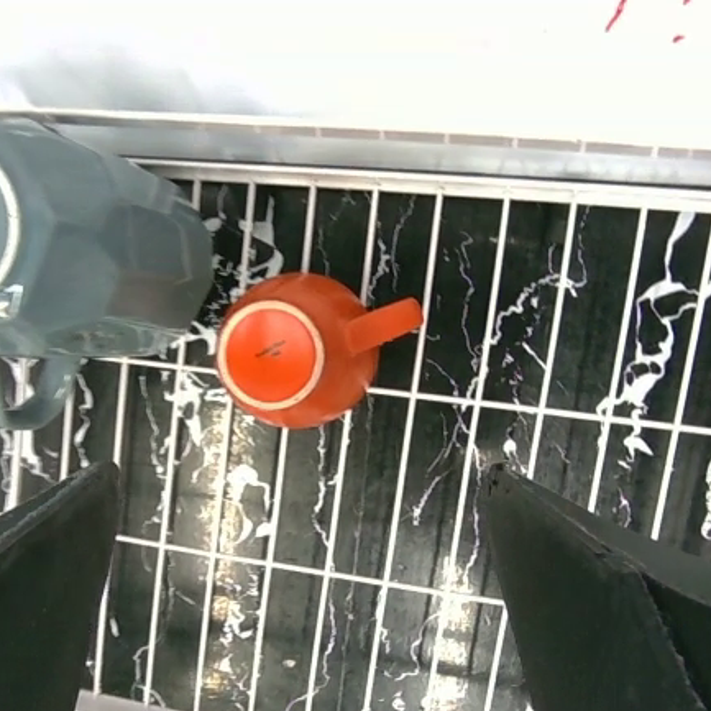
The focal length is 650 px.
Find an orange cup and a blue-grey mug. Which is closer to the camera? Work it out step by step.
Orange cup: at (296, 360), depth ≈ 22.3 cm
Blue-grey mug: at (27, 245), depth ≈ 17.7 cm
Compare the depths: 17.7 < 22.3
Answer: blue-grey mug
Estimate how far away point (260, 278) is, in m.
0.325
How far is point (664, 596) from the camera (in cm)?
7.7
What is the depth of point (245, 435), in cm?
33.5
